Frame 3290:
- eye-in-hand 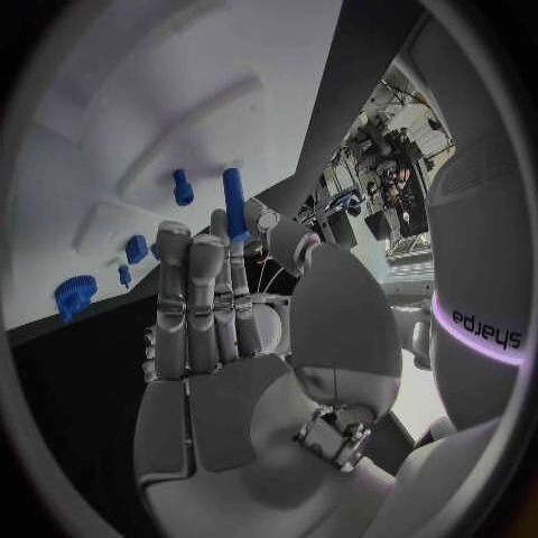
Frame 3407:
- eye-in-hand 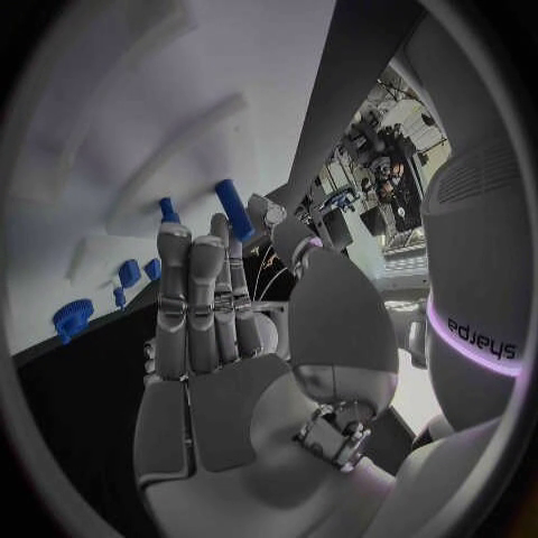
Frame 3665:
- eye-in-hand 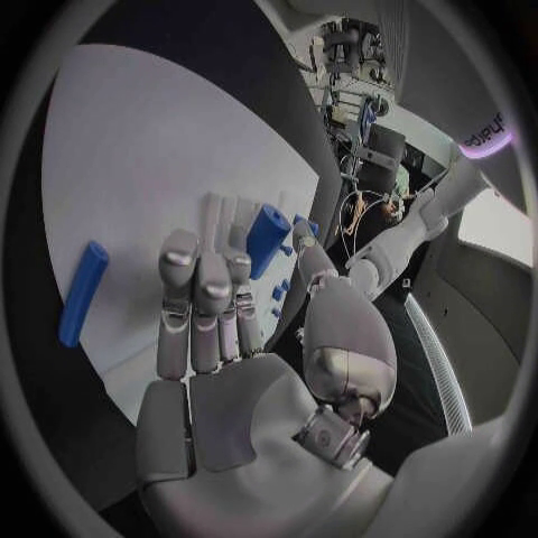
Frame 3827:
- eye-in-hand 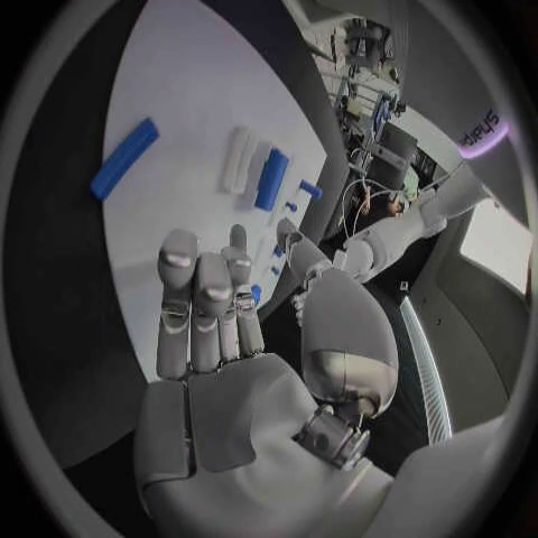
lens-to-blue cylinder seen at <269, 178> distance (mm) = 170
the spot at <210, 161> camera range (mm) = 122
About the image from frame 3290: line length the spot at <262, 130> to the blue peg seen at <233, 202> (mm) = 54
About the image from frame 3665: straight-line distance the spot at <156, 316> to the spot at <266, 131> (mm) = 177
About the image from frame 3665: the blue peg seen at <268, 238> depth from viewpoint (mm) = 149
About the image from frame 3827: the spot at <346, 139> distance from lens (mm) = 1231
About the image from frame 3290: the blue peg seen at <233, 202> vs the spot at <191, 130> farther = blue peg seen at <233, 202>
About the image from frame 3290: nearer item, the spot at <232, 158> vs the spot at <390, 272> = spot at <232, 158>
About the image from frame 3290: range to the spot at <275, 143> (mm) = 128
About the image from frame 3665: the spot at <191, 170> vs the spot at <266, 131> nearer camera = spot at <191, 170>
